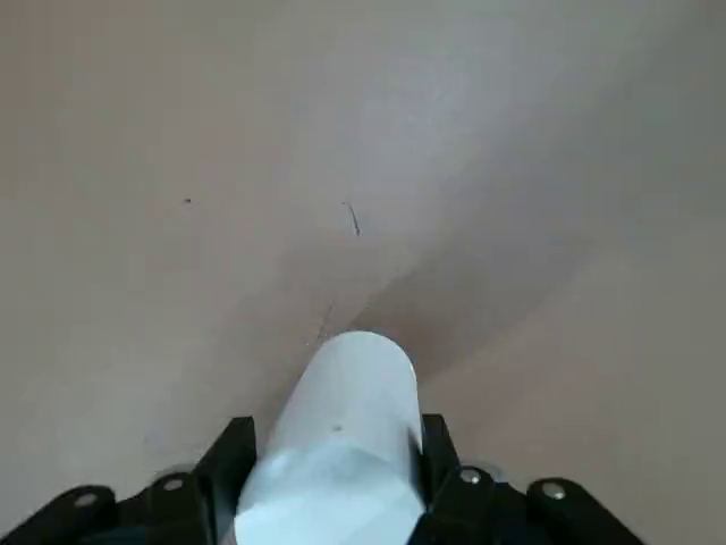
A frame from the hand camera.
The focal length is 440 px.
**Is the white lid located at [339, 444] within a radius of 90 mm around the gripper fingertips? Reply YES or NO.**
YES

